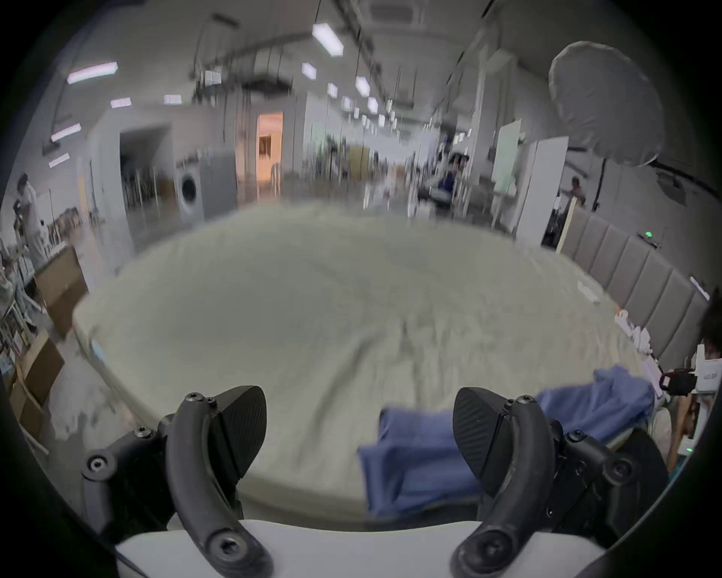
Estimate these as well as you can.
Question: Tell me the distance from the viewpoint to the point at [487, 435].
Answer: about 6.4 centimetres

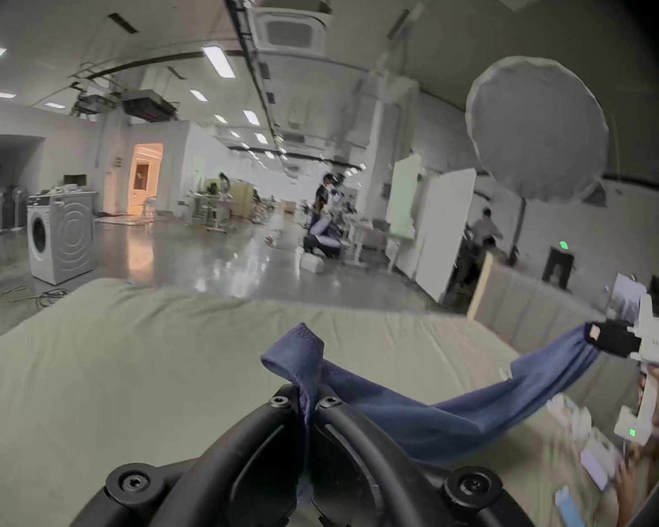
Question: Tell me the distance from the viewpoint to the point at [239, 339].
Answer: about 59.4 centimetres

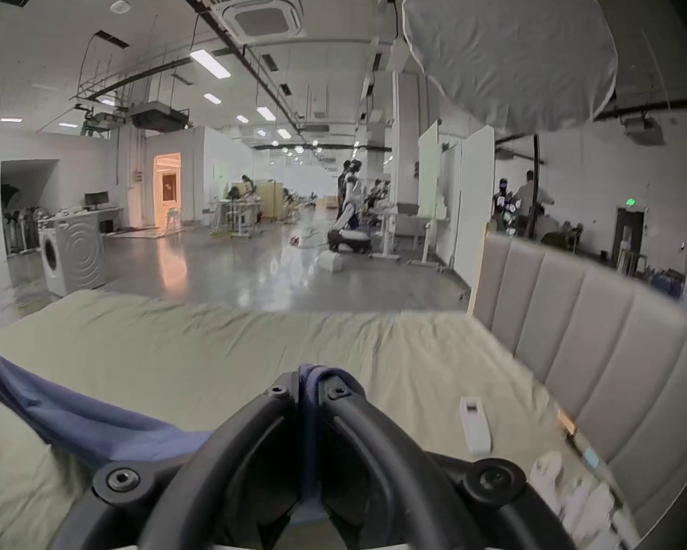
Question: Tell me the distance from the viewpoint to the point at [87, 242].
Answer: about 163.1 centimetres

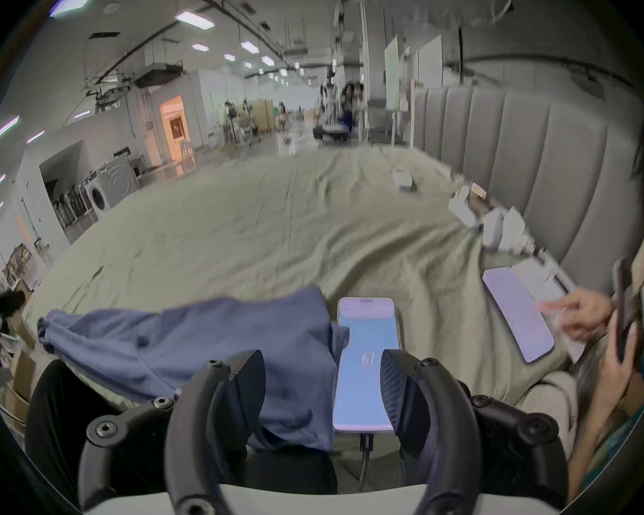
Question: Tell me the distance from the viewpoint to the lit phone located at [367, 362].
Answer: about 23.7 centimetres

